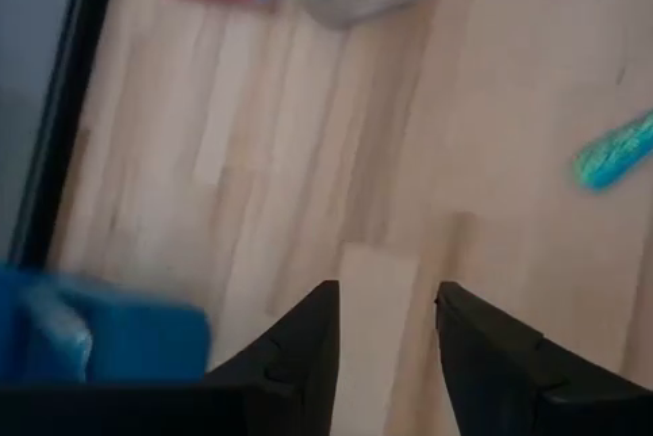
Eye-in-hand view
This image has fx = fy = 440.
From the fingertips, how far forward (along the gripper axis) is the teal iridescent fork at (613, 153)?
9.0 centimeters
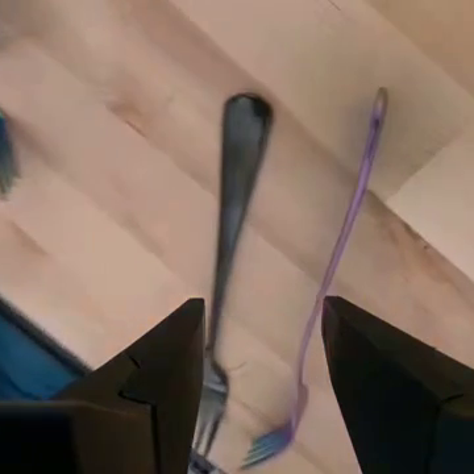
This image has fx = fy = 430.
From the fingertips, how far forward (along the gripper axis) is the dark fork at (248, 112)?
6.6 centimeters
